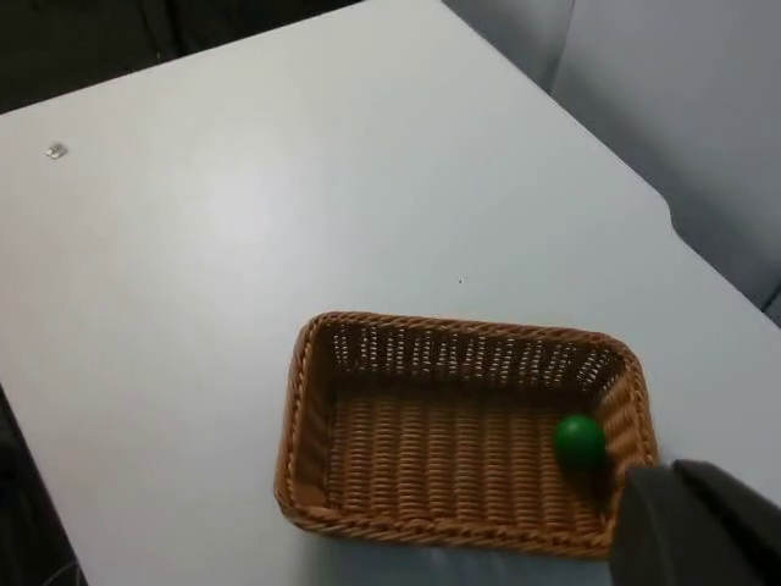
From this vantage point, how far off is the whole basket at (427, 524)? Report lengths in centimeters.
55.0

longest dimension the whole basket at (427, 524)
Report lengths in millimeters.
291

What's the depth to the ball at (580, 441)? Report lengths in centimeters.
62.2

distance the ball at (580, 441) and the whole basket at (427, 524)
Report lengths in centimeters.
15.7

